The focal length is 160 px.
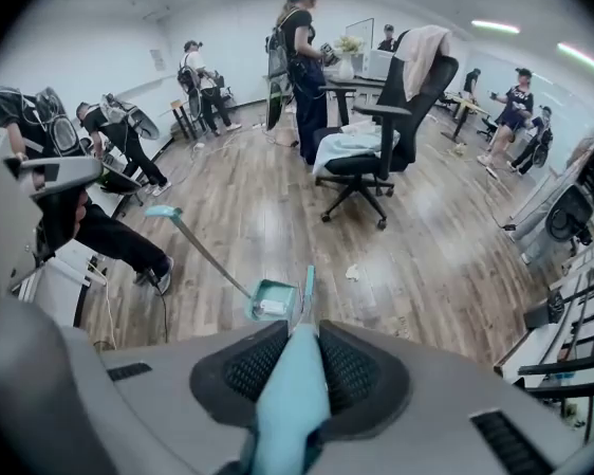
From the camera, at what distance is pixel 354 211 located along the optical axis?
1144 millimetres

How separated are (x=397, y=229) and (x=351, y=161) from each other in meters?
0.623

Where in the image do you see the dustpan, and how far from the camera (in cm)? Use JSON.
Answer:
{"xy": [275, 299], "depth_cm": 84.6}

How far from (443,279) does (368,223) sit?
24.96 inches

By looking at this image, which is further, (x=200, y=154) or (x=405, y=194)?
(x=200, y=154)

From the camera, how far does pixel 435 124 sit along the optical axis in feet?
7.436

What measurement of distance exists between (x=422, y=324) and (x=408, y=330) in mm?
96

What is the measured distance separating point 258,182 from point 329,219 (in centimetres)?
80.5

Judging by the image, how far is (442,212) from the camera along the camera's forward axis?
3.442ft

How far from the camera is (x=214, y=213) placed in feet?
4.330

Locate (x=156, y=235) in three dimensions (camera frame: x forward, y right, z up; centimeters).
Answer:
(128.5, -136.2, 2.9)

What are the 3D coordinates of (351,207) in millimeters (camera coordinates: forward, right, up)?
(1165, 413, 228)

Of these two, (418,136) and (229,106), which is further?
(229,106)

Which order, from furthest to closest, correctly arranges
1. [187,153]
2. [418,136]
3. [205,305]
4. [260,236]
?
1. [187,153]
2. [418,136]
3. [260,236]
4. [205,305]

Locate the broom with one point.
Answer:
(283, 407)

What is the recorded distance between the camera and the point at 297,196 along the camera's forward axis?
129.8 cm

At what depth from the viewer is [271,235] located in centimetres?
111.0

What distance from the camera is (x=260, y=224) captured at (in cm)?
117.5

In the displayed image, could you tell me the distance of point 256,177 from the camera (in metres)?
1.527
